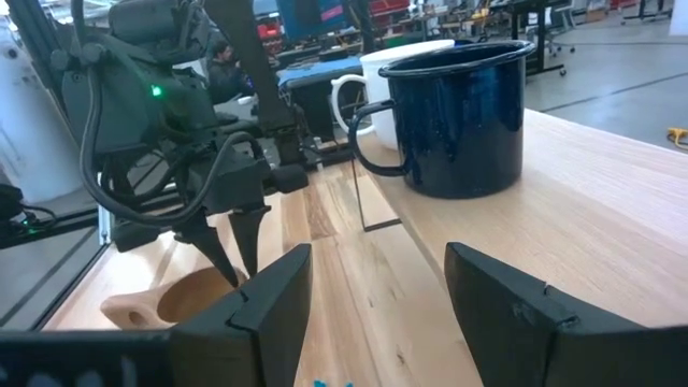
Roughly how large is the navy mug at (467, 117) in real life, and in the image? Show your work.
Physical size ≈ 10.5 cm
Edge pixels: (366, 106), (523, 124)
Size in pixels = √((523 − 366)² + (124 − 106)²) = 158 px
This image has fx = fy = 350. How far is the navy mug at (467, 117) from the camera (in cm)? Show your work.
Depth = focal length × physical size / size in pixels = 350 × 10.5 / 158 = 23.3 cm
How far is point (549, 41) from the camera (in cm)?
489.1
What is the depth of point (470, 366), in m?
0.288
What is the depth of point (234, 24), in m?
0.551
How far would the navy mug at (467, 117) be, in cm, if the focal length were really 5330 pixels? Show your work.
Depth = focal length × physical size / size in pixels = 5330 × 10.5 / 158 = 354.2 cm
